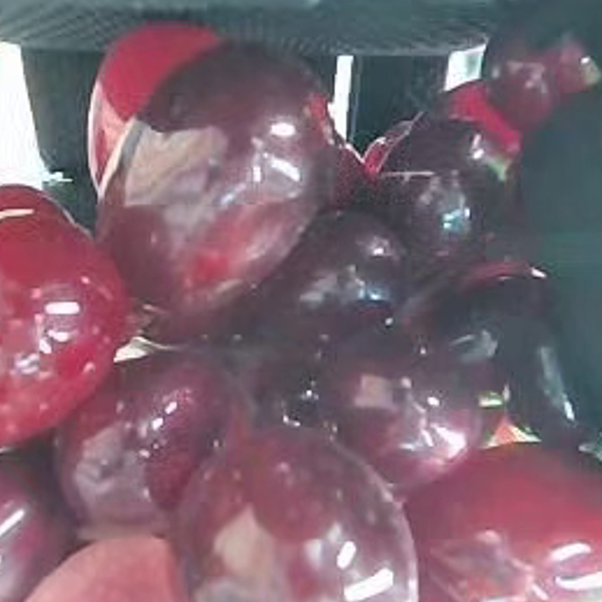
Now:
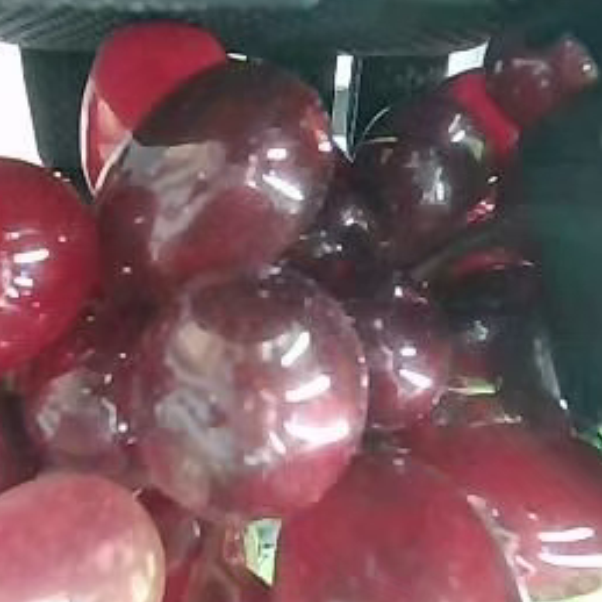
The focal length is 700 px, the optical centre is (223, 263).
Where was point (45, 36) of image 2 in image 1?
on the gripper
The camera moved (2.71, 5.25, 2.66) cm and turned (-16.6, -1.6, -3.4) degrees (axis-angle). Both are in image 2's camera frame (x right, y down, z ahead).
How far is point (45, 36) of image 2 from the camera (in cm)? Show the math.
In image 1: it moves with the camera, so can't triangulate
Depth ≈ 7.8 cm
